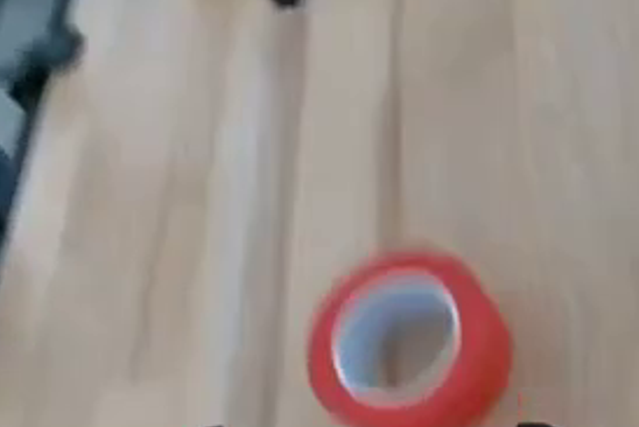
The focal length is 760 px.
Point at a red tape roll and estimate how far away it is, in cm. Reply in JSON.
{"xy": [416, 285], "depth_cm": 24.2}
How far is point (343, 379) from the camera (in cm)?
23.7
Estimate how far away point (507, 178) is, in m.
0.27
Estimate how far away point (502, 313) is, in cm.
24.5
